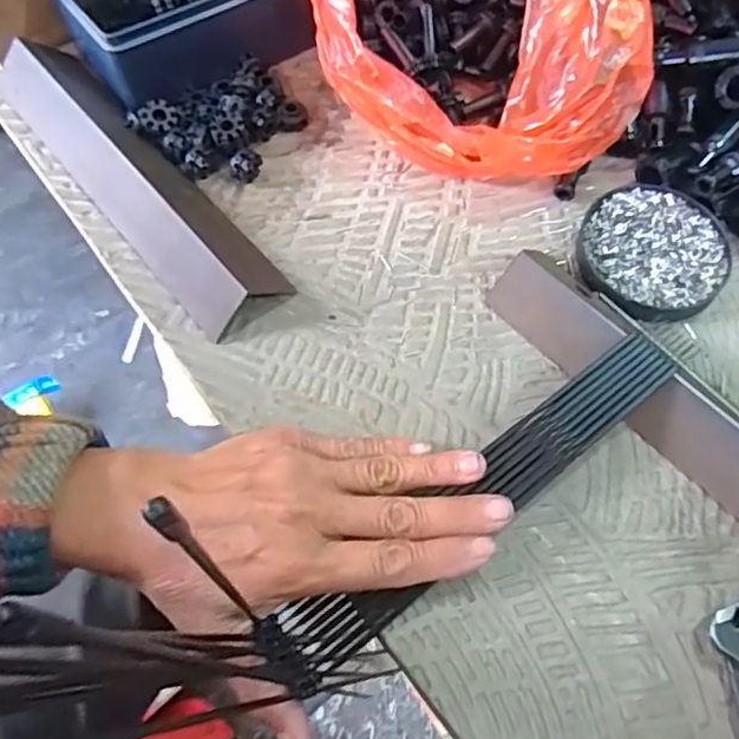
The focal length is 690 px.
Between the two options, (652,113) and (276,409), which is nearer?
(276,409)

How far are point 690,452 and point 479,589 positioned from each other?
0.391ft

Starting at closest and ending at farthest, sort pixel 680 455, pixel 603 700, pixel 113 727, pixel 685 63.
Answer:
pixel 603 700 < pixel 680 455 < pixel 685 63 < pixel 113 727

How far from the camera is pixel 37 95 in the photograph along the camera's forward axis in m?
0.436

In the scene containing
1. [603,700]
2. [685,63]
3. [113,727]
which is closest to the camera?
[603,700]

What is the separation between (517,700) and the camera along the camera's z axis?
0.288m

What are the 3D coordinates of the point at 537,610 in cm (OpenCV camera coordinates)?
(7.4, 10.3, 30.3)

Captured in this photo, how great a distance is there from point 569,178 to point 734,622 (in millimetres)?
245

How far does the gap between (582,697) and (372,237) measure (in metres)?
0.249

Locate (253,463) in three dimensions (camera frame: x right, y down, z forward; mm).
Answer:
(-47, 38, 309)

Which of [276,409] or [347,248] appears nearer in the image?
[276,409]

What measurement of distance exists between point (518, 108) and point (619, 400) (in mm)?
188

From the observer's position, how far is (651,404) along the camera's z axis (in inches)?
12.89

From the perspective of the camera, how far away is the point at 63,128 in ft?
1.396

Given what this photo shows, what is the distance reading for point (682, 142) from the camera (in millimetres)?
390

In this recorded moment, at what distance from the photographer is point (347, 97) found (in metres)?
0.401

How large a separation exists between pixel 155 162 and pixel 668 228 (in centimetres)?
29.9

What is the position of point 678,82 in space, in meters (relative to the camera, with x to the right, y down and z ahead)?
(0.188, -0.175, 0.388)

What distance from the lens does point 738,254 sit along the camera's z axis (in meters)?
0.381

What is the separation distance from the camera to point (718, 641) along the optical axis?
0.925ft

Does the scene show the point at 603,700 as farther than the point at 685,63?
No

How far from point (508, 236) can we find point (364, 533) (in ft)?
0.622

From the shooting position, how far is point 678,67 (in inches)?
15.05
